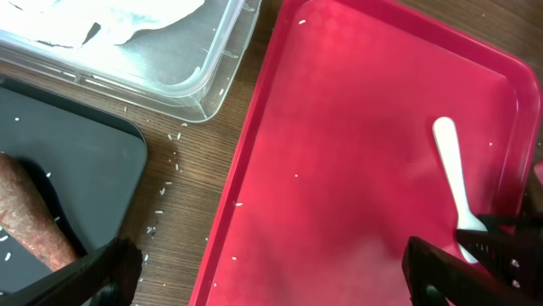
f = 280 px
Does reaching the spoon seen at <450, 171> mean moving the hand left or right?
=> right
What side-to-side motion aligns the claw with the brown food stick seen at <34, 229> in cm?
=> left 17.1
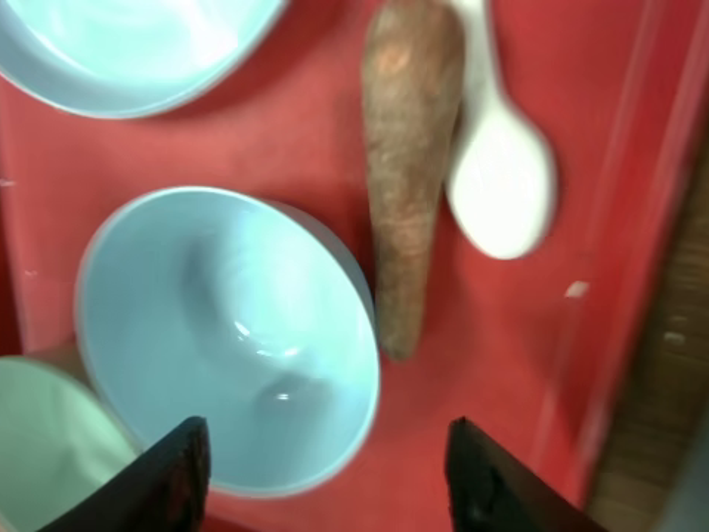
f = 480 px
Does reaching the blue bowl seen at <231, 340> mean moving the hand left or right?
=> left
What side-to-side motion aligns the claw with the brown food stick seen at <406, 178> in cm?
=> right 2.5
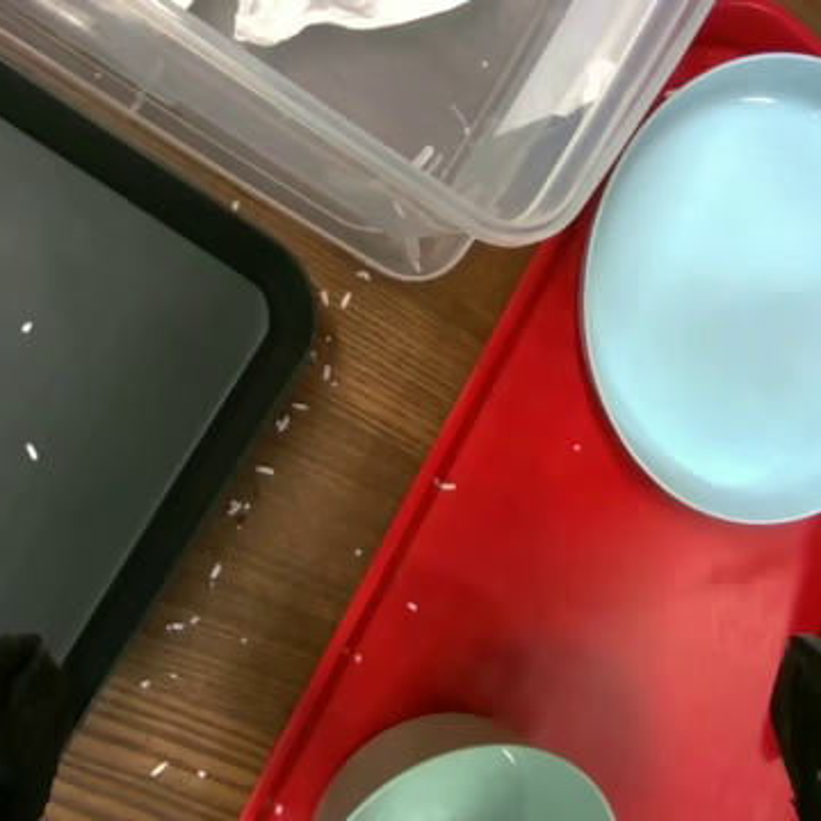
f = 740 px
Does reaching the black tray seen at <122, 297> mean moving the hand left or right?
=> left
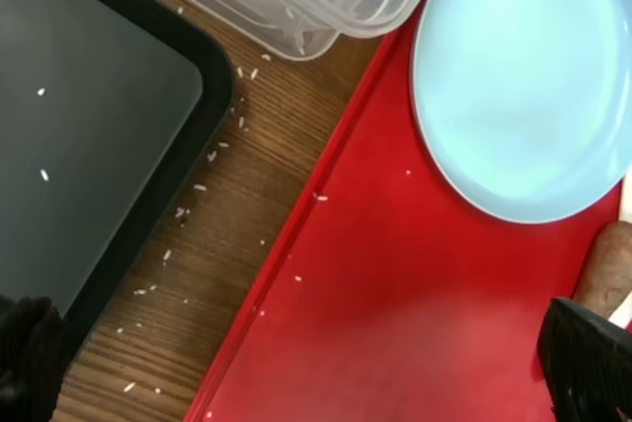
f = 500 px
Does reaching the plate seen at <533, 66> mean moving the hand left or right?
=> right
